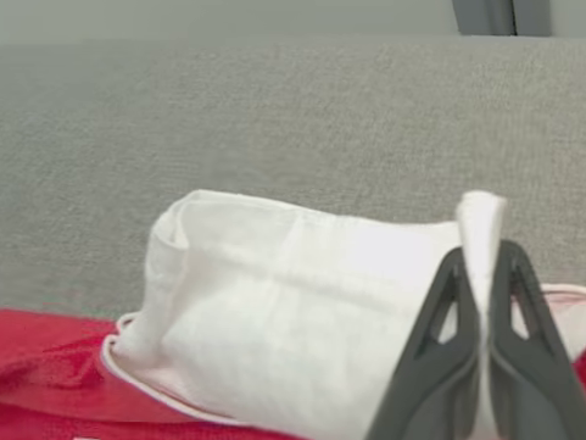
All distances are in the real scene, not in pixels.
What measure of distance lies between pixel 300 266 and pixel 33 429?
0.174m

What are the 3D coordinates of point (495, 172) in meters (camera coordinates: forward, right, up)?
(0.260, 0.088, 0.020)

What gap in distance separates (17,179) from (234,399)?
28.0 cm

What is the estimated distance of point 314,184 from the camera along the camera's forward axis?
0.295 meters

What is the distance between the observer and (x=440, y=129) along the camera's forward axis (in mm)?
291

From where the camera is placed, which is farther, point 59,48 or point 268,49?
point 59,48

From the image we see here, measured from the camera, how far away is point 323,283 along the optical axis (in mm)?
137

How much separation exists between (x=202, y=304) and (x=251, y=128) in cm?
20.2

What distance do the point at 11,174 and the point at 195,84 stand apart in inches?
4.37

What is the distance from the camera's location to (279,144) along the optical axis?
1.062 ft

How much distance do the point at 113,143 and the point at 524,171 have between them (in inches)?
9.22

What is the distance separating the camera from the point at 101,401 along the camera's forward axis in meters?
0.247

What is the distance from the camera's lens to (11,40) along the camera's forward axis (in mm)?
1096

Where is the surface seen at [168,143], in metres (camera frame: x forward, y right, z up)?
(0.359, -0.065, 0.042)

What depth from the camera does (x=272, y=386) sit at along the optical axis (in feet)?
0.465

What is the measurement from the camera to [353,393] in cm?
13.3

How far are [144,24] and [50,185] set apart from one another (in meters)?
0.616

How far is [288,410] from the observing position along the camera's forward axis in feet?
0.467

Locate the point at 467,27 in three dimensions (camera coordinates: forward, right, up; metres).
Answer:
(0.657, 0.192, 0.219)
